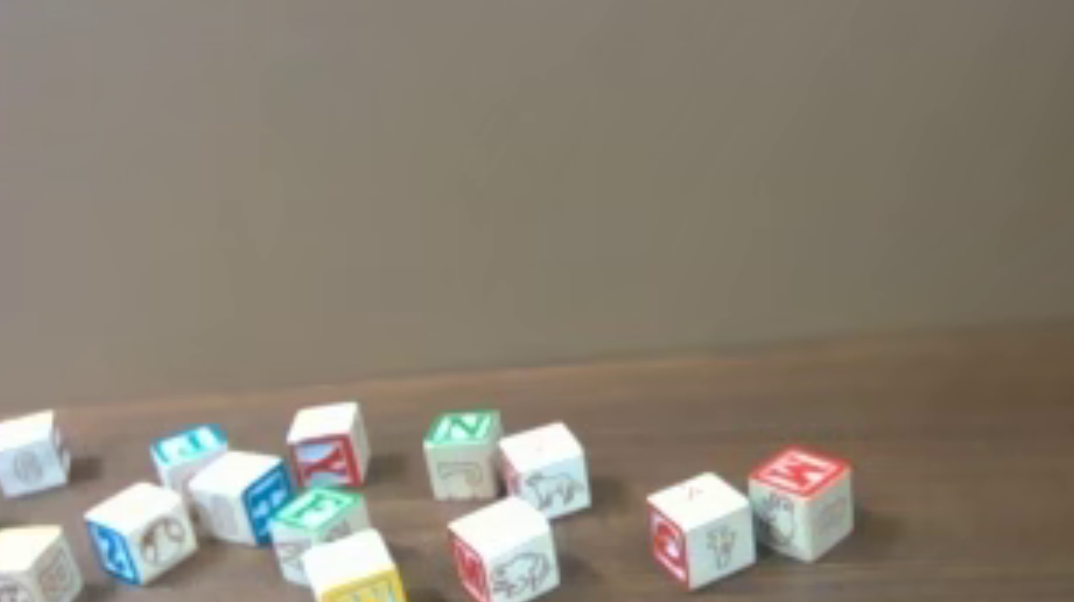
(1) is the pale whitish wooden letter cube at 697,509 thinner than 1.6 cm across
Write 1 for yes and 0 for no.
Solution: 0
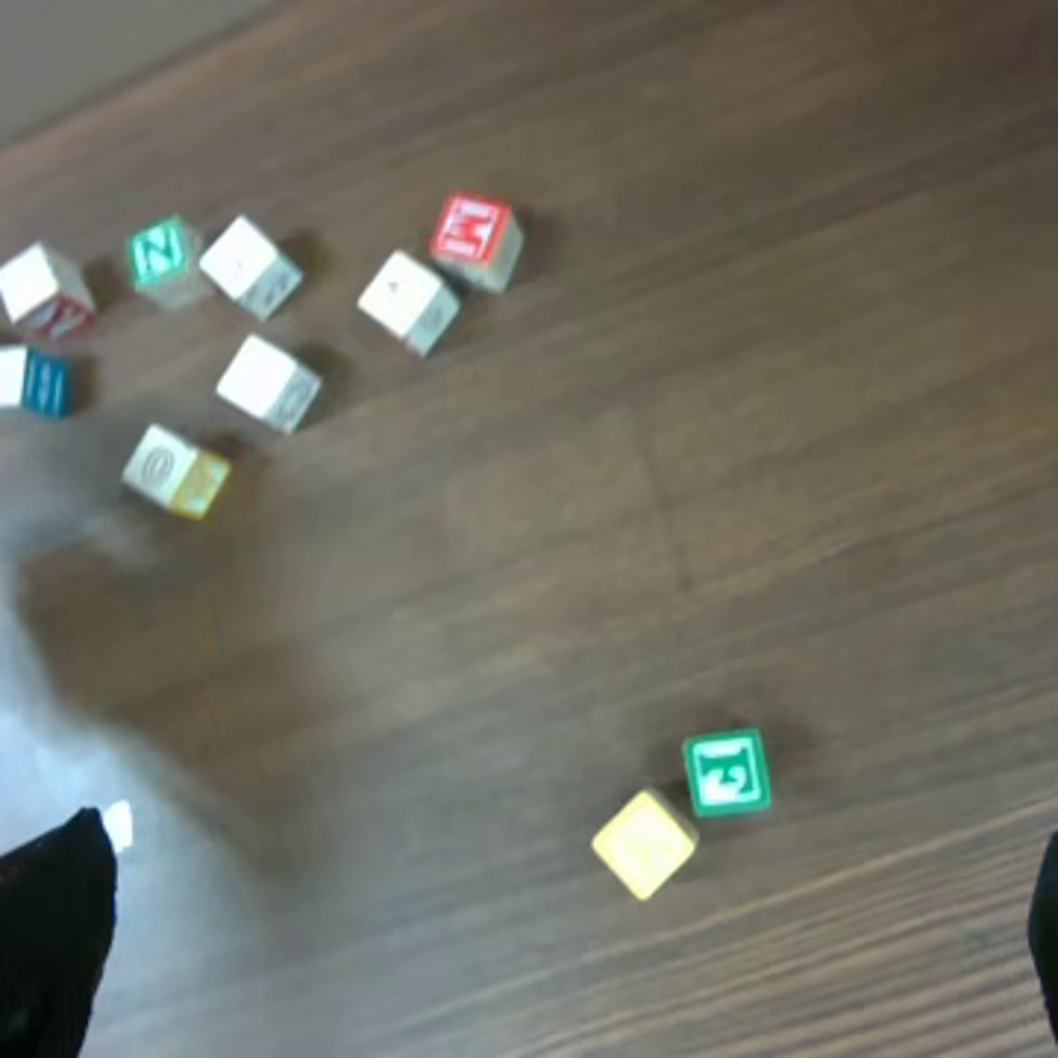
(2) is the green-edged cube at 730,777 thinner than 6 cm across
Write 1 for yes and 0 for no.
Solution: 1
